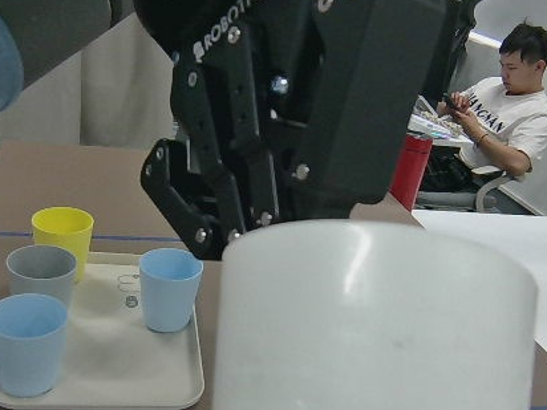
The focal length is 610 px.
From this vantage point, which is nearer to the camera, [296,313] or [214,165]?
[296,313]

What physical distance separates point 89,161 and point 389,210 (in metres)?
0.604

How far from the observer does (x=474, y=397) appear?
13.7cm

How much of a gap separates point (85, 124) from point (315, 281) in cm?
180.4

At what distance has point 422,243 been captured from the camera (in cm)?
13.9

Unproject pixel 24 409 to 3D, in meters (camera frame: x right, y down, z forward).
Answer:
(-0.247, 0.203, 0.593)

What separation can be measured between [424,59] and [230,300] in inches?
3.83

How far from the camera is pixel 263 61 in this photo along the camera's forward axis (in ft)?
0.725

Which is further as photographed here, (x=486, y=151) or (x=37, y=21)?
(x=486, y=151)

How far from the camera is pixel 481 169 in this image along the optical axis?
2.564 metres

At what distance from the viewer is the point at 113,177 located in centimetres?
115.6

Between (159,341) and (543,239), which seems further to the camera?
(543,239)

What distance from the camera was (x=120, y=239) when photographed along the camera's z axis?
0.942 metres

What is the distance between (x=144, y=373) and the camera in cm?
67.2

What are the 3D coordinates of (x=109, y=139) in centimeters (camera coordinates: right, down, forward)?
(-49.8, -19.7, 186.3)

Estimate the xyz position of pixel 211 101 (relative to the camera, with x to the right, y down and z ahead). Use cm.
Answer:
(-2.4, -4.0, 23.8)

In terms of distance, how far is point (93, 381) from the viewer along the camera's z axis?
646 millimetres

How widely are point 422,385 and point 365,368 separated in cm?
1.3

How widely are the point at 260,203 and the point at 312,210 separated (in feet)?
0.077

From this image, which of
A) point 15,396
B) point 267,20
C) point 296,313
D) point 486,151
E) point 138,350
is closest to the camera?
point 296,313

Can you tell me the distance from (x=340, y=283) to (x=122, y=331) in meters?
0.643

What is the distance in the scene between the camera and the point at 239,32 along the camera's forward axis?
22.3cm

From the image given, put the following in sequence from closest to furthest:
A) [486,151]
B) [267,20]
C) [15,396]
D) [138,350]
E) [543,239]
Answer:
[267,20] → [15,396] → [138,350] → [543,239] → [486,151]
